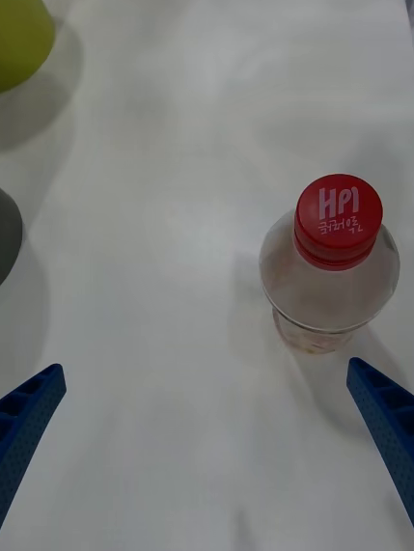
Q1. How far do you reckon pixel column 412, row 211 is from pixel column 391, row 325, in cm? Tell me briefly.
A1. approx 10.5 centimeters

Q2. How far do you reckon pixel column 116, row 18 is from pixel column 404, row 309, in cm? Tell me briefly.
A2. approx 48.6 centimeters

Q3. How far do you reckon pixel column 94, row 489 is from pixel column 202, row 187, in cm? Tell me briefly.
A3. approx 28.9 centimeters

Q4. How much distance separates the camera from pixel column 249, row 473, in cm? Answer in a sentence.
A4. The depth is 29.9 centimeters.

Q5. Along the viewing direction, how far away is pixel column 412, row 211, in cm? Tell me briefly.
A5. 33.2 centimeters.

Q6. Does pixel column 404, row 309 sit beyond the 70 centimeters mark from the camera?
A6. no

Q7. Estimate the camera's range to pixel column 116, row 18. Give it in cm. Tell me briefly.
A7. Roughly 47.8 centimeters from the viewpoint.

Q8. Which is closest to the camera between pixel column 391, row 325 and pixel column 202, row 187? Answer in a sentence.
A8. Pixel column 391, row 325 sits closer.

